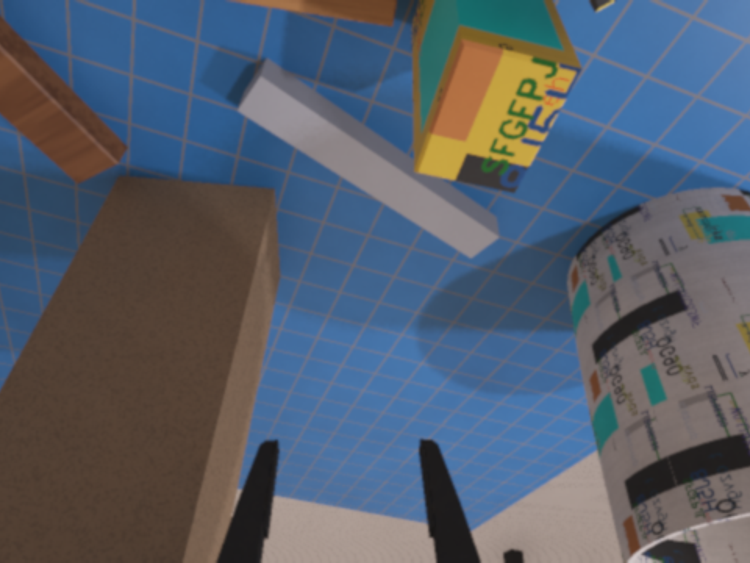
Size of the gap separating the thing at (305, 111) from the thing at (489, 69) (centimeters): 4.0 centimetres
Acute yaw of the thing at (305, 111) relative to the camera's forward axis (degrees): 54°
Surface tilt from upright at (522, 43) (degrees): 0°
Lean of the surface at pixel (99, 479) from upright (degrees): 0°
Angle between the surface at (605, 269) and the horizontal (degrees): 86°
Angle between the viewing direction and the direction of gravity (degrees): 48°
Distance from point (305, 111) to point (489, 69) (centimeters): 9.7 centimetres
